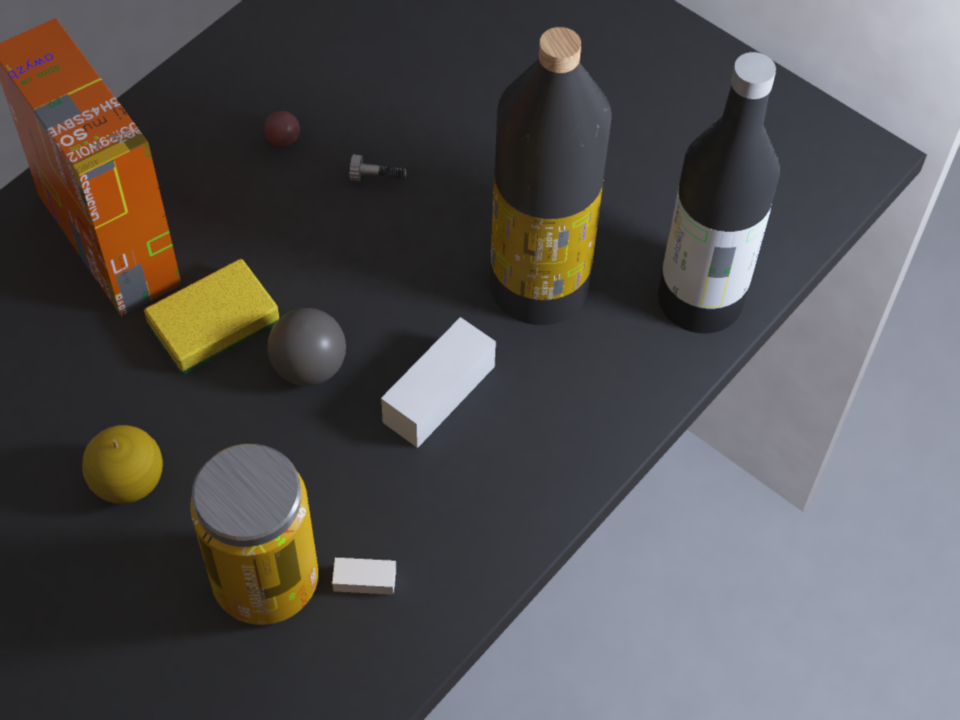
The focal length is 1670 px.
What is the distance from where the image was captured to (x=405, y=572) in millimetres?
1329

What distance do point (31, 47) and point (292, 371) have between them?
0.336m

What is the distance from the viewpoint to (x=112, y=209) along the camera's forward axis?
1.336 meters

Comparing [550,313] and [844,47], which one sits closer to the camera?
[550,313]

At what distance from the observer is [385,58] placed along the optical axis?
1.614m

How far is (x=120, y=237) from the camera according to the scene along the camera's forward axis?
1369 millimetres

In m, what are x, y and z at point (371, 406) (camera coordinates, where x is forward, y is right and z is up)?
(1.409, -0.092, -0.039)

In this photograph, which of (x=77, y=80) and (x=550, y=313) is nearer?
(x=77, y=80)

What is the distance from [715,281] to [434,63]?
0.397 meters

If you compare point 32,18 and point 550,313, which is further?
point 32,18

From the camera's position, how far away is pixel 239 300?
1.432 metres

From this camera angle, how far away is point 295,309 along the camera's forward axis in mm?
1398

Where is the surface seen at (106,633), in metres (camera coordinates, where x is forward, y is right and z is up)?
(1.297, -0.291, -0.213)

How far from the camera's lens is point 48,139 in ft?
4.336

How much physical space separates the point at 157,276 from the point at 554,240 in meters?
0.351

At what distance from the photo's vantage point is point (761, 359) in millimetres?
2062

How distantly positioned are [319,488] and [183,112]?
423 mm
